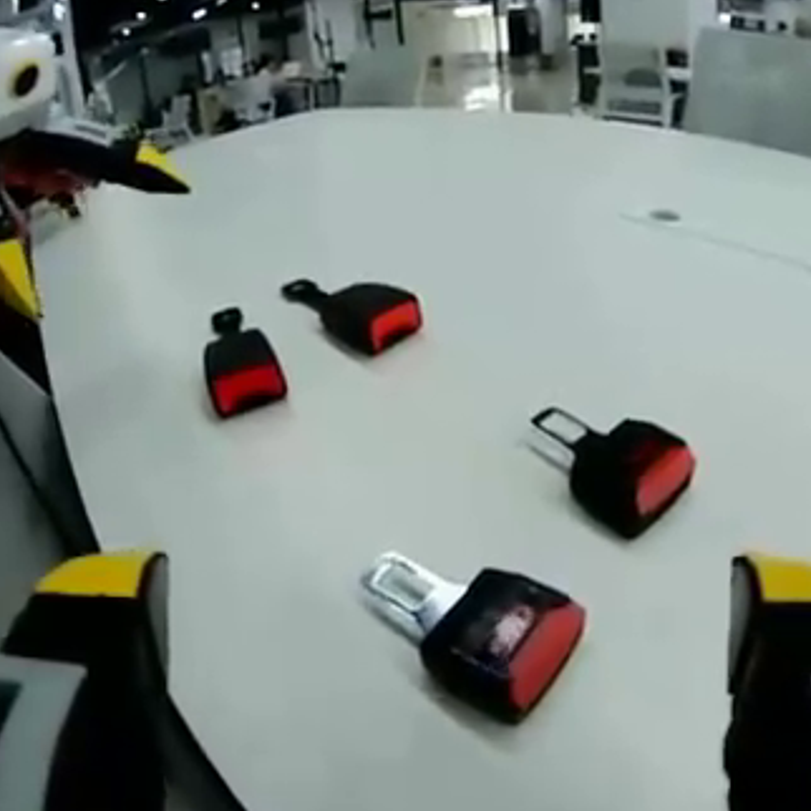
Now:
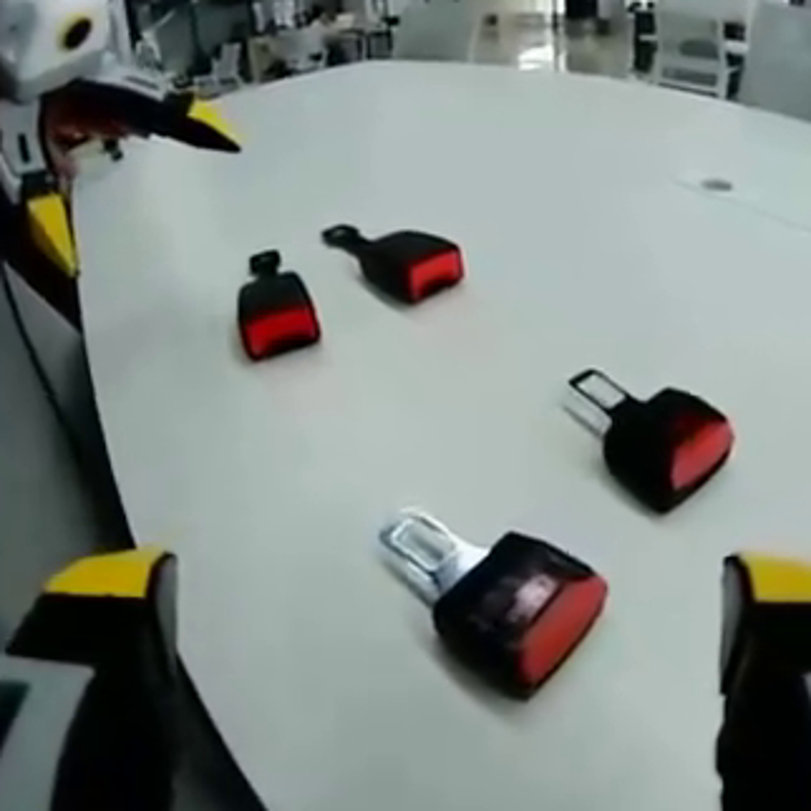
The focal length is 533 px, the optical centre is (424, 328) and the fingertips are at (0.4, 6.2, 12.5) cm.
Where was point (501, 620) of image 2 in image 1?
[484, 651]
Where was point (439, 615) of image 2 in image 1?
[425, 652]
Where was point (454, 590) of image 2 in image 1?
[438, 627]
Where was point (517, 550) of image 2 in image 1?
[495, 584]
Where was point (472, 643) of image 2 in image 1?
[459, 675]
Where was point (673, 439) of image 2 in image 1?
[636, 468]
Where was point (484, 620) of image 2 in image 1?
[468, 653]
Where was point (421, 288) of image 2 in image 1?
[382, 339]
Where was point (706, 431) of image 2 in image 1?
[667, 458]
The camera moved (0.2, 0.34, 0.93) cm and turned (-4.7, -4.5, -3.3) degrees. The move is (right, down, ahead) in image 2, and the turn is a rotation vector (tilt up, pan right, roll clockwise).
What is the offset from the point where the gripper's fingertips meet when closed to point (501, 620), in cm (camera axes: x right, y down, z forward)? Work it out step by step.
In image 1: (484, 651)
Lens distortion: too large to triangulate
Depth by eye ≈ 15.3 cm
Right of the camera ≈ 2.5 cm
Down from the camera ≈ 9.5 cm
Offset = (right, down, depth) - fingertips = (2.5, 9.5, 15.3) - (0.4, 6.2, 12.5) = (2.1, 3.3, 2.8) cm
Between the fingers? no
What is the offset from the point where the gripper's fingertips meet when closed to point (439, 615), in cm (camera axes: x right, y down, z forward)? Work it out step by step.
In image 1: (425, 652)
Lens distortion: too large to triangulate
Depth by eye ≈ 16.3 cm
Right of the camera ≈ 0.5 cm
Down from the camera ≈ 9.8 cm
Offset = (right, down, depth) - fingertips = (0.5, 9.8, 16.3) - (0.4, 6.2, 12.5) = (0.1, 3.6, 3.8) cm
Between the fingers? no
